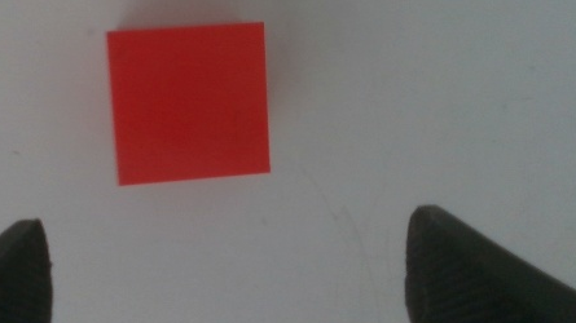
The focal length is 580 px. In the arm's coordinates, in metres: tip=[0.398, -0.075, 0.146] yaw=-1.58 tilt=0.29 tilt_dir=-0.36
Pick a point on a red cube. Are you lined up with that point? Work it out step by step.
Red cube: pixel (188, 101)
Spot straight below the gripper: (211, 178)
Offset right in the picture ≈ -0.006 m
Offset up in the picture ≈ 0.025 m
Picture right, in the arm's axes = (cos(yaw), sin(yaw)) = (cos(-1.58), sin(-1.58)) = (-0.009, -1.000)
Picture up, in the arm's axes = (-sin(yaw), cos(yaw)) = (1.000, -0.009)
Move = offset right × picture right + offset up × picture up = -0.006 × (-0.009, -1.000) + 0.025 × (1.000, -0.009) = (0.025, 0.006) m
Goal = tip + move = (0.398, -0.075) + (0.025, 0.006) = (0.423, -0.069) m
Length of the move = √(0.025² + 0.006²) = 0.026 m
Lined up (within 0.02 m)? 0.026 ≥ 0.02, so no
